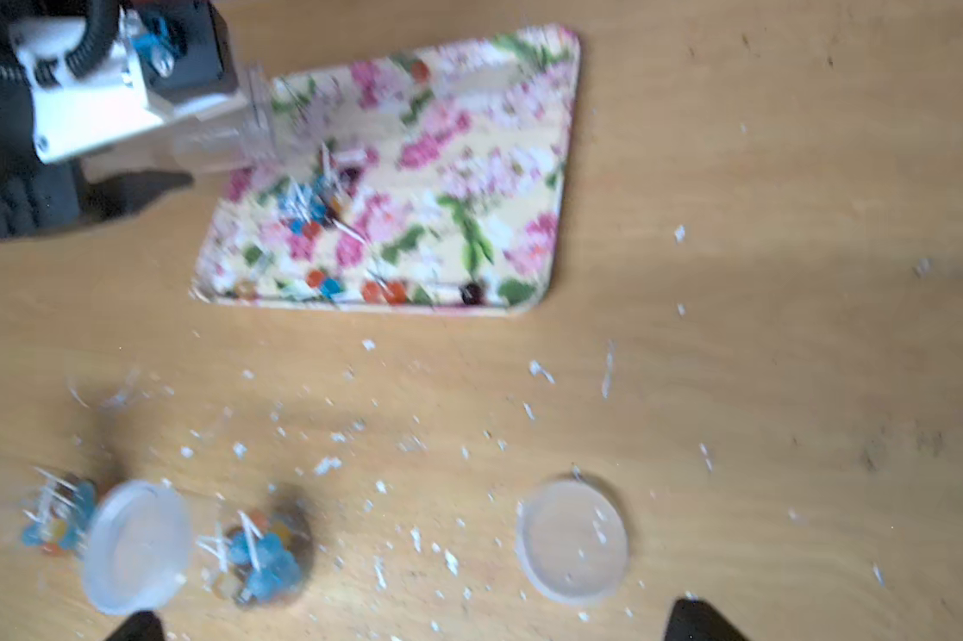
Input: Would a 3 centimeters slot accommodate the loose lid widthwise?
(A) No
(B) Yes
Output: (A) No
Input: i need the depth for the table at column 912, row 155
(A) 18.7 centimeters
(B) 30.1 centimeters
Output: (B) 30.1 centimeters
Input: camera to the loose lid distance pls
(A) 48.4 centimeters
(B) 78.6 centimeters
(C) 29.7 centimeters
Output: (C) 29.7 centimeters
